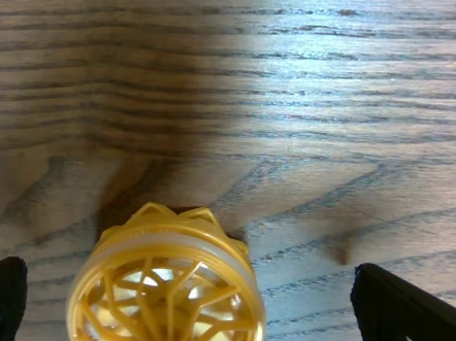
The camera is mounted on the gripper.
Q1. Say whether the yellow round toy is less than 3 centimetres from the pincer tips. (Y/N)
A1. Y.

